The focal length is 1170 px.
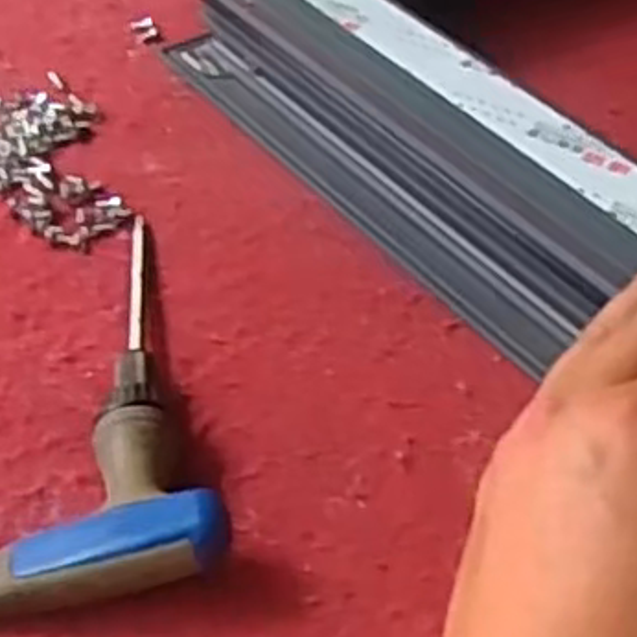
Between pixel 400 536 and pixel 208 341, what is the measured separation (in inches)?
4.82

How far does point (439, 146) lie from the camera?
1.669 ft

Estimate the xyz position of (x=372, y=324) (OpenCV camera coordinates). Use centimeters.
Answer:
(2.3, 0.3, 48.9)

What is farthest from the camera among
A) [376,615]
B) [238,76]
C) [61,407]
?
[238,76]

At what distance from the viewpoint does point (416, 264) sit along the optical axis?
0.514 metres

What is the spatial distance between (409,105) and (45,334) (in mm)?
185

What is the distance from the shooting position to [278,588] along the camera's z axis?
0.394 metres

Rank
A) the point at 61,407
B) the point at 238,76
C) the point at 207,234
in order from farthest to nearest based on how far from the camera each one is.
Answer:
the point at 238,76 → the point at 207,234 → the point at 61,407

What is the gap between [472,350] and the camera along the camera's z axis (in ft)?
1.557

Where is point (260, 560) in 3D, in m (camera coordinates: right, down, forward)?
(-0.020, 0.083, 0.402)

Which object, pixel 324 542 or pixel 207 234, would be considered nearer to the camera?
pixel 324 542

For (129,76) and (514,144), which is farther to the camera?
(129,76)

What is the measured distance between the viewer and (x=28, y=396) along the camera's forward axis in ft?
1.540

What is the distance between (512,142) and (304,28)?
0.476 ft

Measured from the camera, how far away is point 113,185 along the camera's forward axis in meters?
0.570

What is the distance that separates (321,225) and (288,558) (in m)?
0.189

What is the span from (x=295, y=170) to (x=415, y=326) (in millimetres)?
123

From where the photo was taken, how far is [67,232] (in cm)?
54.4

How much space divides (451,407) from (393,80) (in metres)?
0.162

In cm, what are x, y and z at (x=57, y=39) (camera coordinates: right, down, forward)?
(-14.6, -15.6, 68.0)

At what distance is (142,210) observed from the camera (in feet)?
1.816

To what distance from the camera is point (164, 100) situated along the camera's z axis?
62.7 cm
